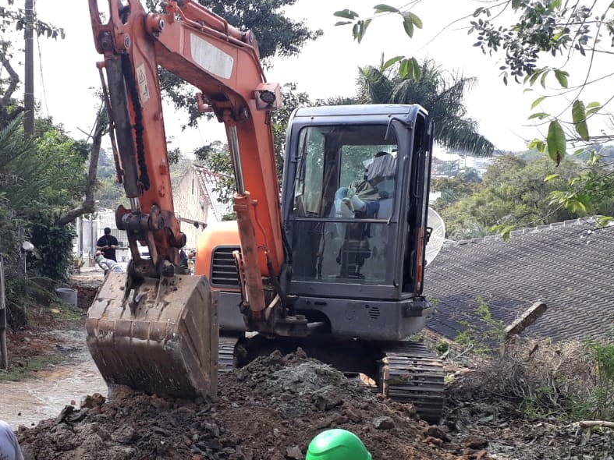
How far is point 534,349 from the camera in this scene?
33.6 ft

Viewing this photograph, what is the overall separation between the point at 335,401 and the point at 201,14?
348 centimetres

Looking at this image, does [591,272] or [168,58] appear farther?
[591,272]

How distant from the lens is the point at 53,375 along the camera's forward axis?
11571 mm

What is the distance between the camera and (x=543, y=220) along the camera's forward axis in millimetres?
29315

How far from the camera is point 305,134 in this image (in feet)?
28.9

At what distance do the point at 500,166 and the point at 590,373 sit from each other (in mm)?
30078

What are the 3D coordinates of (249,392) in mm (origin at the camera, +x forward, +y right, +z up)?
(7485, -510, -1451)

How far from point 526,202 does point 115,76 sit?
88.5 feet

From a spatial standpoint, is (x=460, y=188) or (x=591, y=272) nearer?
(x=591, y=272)

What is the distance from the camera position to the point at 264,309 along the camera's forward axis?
8534 mm

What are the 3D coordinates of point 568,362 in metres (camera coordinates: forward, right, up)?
(9.68, 2.83, -1.47)

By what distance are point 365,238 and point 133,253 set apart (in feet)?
9.97

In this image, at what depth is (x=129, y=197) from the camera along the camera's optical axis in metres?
6.17

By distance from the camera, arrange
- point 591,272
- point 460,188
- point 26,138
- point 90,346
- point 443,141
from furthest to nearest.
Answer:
point 460,188 → point 443,141 → point 591,272 → point 26,138 → point 90,346

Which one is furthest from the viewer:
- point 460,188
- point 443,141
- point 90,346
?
point 460,188

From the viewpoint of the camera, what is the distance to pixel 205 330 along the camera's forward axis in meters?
6.40

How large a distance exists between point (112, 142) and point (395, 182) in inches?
131

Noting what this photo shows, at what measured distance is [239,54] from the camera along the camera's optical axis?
7726 millimetres

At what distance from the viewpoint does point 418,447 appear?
684 cm

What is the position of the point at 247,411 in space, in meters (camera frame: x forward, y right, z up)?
(6.90, -0.48, -1.50)

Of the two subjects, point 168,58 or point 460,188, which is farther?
point 460,188

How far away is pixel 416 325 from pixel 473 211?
2629cm
